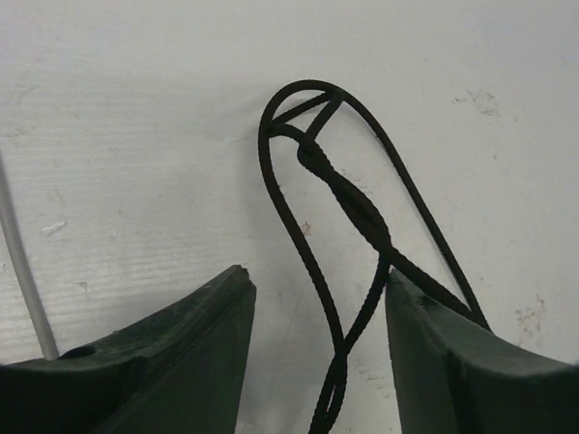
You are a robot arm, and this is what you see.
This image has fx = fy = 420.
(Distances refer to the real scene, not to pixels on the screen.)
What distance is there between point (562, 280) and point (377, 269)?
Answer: It comes to 0.139 meters.
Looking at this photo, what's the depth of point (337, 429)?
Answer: Close to 0.186 meters.
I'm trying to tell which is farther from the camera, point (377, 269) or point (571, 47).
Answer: That would be point (571, 47).
